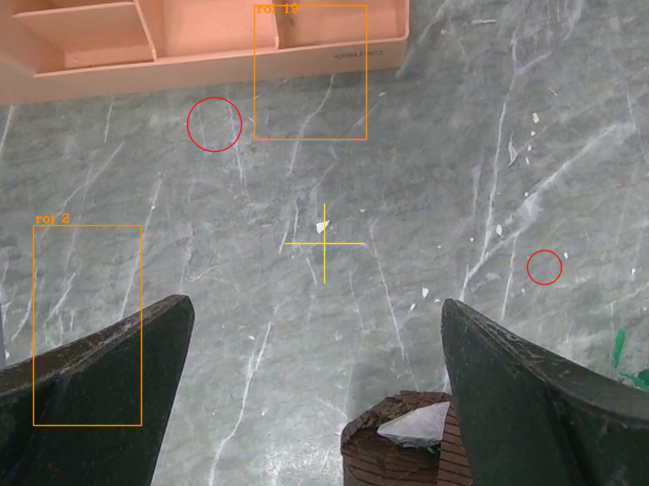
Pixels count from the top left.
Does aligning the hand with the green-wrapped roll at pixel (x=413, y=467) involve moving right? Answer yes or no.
Yes
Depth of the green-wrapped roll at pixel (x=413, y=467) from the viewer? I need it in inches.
9.1
